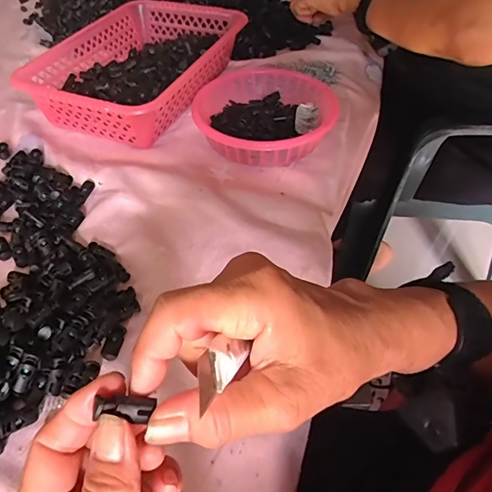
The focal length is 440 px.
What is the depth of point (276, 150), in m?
0.508
